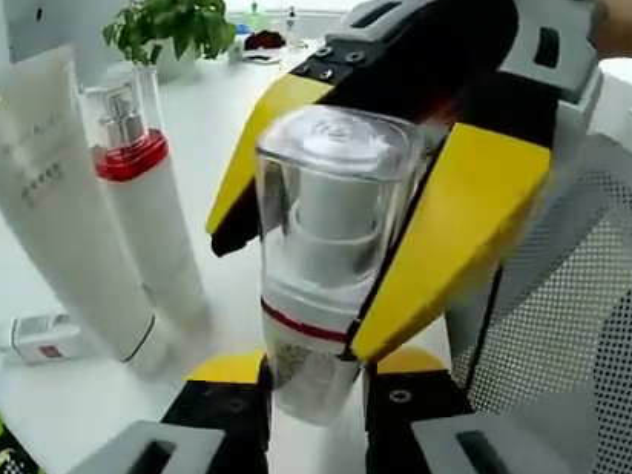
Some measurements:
**am i right that the point at 491,299 is further from camera than the point at 249,132
Options: No | Yes**
Yes

**If I'm looking through this camera, how far away is the point at 292,263?
Options: 0.006m | 0.013m | 0.065m | 0.029m**
0.065m

**The point at 181,75 closer than 0.5m to the lens?
Options: No | Yes**
No

